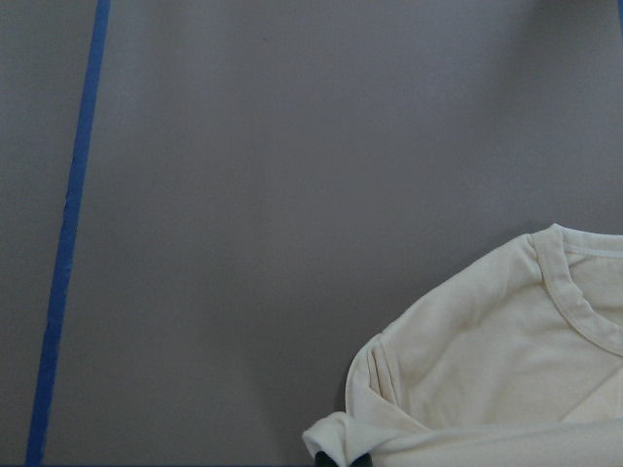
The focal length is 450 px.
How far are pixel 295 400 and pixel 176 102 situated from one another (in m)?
0.21

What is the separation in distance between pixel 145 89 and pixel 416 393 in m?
0.27

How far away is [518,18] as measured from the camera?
0.34 metres

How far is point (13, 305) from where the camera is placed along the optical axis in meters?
0.27

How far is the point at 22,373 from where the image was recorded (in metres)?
0.26

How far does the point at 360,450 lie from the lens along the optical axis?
0.580ft

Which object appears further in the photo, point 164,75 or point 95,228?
point 164,75

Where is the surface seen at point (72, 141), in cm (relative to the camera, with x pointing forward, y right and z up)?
(30.1, -16.0, 6.3)

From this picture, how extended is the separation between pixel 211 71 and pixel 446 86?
16.8cm

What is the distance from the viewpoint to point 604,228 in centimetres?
30.3

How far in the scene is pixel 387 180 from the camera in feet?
1.00

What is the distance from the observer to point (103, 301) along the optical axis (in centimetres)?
27.5

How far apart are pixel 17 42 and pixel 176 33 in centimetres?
11.2

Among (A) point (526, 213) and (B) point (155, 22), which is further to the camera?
(B) point (155, 22)

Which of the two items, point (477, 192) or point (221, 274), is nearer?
point (221, 274)

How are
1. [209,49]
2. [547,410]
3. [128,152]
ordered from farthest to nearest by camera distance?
[209,49]
[128,152]
[547,410]

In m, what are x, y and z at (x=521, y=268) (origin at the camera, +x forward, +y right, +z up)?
(0.290, 0.134, -0.020)

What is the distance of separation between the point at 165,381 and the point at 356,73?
242 mm

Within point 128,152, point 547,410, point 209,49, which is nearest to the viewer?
point 547,410

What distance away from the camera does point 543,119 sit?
1.061ft

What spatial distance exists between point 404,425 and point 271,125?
0.684ft

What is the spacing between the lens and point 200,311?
0.28 meters

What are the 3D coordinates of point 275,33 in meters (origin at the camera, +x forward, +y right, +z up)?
(0.332, -0.026, 0.149)
